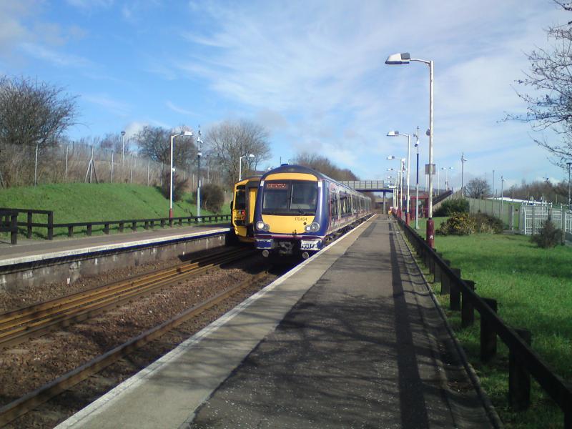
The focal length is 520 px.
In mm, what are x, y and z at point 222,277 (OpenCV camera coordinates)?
(-2066, 2043, 16844)

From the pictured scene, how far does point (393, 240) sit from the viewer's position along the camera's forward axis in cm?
2767

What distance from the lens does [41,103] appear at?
36.3 metres

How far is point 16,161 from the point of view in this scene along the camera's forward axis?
32.1 meters

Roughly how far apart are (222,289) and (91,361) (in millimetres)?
7848

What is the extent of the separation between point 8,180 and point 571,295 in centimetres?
3180

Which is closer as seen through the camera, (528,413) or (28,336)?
(528,413)

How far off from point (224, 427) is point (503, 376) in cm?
319

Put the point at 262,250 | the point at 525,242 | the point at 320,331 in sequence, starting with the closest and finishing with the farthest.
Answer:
the point at 320,331
the point at 262,250
the point at 525,242

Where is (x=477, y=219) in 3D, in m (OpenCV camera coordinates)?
(12.34, 0.30, 33.28)

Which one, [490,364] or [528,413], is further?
[490,364]

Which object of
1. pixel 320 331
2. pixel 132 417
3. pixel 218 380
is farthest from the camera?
pixel 320 331

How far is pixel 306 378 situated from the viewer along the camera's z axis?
5.50 m

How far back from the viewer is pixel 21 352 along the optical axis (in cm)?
793

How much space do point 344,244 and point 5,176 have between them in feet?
72.7

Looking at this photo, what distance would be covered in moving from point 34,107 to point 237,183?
65.1 ft

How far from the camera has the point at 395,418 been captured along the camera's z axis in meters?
4.53

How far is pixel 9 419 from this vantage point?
5262 millimetres

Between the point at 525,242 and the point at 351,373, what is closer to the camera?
the point at 351,373

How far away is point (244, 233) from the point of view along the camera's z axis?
23.0 m

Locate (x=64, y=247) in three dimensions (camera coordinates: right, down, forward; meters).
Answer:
(-7.90, 1.19, 18.41)

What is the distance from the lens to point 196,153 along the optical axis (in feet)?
244

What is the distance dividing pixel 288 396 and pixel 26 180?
33.1 metres
